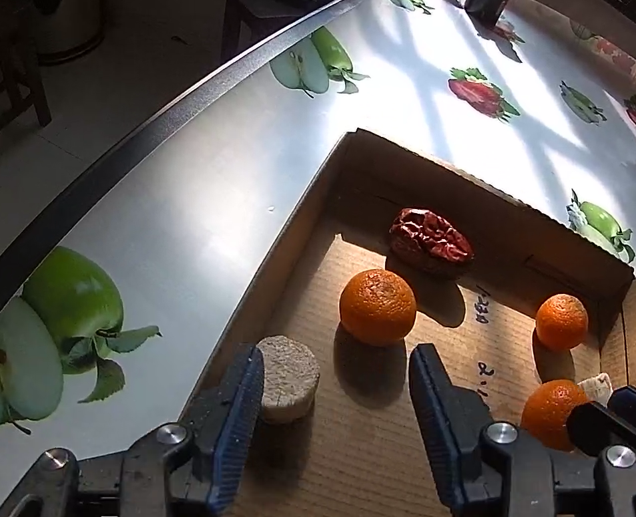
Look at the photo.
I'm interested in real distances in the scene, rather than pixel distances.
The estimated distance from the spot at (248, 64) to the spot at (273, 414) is 0.218 m.
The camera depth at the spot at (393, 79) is 0.320 m.
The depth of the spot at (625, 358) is 0.186 m.
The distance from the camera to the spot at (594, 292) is 0.223 m.
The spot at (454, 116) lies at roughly 0.310 m from the camera.
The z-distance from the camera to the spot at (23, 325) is 0.133 m.
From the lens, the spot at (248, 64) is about 0.250 m away.
